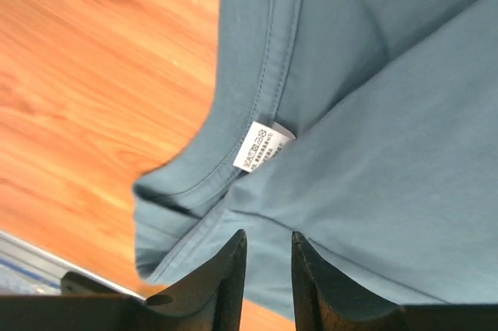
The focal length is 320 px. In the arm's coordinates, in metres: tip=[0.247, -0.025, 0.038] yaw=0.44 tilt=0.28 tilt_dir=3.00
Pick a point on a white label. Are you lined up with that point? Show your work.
White label: pixel (263, 146)
Where the gripper would land: (281, 200)
Error right in the image ≈ -0.010 m
Error up in the image ≈ 0.033 m
Image right, in the arm's axes = (cos(yaw), sin(yaw)) = (cos(0.44), sin(0.44)) = (0.905, 0.426)
Image up, in the arm's axes = (-sin(yaw), cos(yaw)) = (-0.426, 0.905)
Move = error right × image right + error up × image up = -0.010 × (0.905, 0.426) + 0.033 × (-0.426, 0.905) = (-0.023, 0.026) m
Target = tip + move = (0.247, -0.025) + (-0.023, 0.026) = (0.224, 0.001) m
Distance to move = √((-0.023)² + 0.026²) = 0.035 m
Lined up (within 0.02 m)? 0.035 ≥ 0.02, so no
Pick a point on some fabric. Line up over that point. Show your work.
Fabric: pixel (398, 160)
Where the gripper would land: (281, 200)
Error right in the image ≈ 0.051 m
Error up in the image ≈ 0.033 m
Image right, in the arm's axes = (cos(yaw), sin(yaw)) = (cos(0.44), sin(0.44)) = (0.905, 0.426)
Image up, in the arm's axes = (-sin(yaw), cos(yaw)) = (-0.426, 0.905)
Move = error right × image right + error up × image up = 0.051 × (0.905, 0.426) + 0.033 × (-0.426, 0.905) = (0.032, 0.052) m
Target = tip + move = (0.247, -0.025) + (0.032, 0.052) = (0.279, 0.027) m
Distance to move = √(0.032² + 0.052²) = 0.061 m
Lined up already (within 0.02 m)? 0.061 ≥ 0.02, so no
